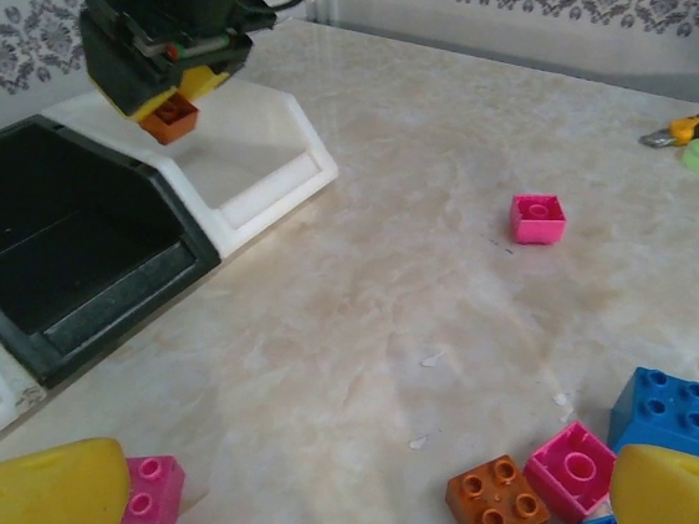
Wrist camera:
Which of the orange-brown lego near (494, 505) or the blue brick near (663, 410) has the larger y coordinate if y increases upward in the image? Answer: the blue brick
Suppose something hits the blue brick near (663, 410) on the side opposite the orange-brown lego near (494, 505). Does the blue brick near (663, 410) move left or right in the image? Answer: left
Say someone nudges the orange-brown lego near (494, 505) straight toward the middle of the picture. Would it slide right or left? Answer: left
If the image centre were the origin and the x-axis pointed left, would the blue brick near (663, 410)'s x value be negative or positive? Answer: negative
